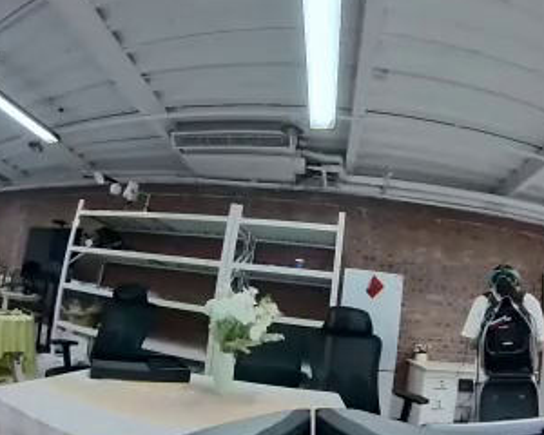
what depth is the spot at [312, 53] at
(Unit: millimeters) 1542 millimeters
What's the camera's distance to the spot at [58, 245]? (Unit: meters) 3.255 meters
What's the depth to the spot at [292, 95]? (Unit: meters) 2.438 meters
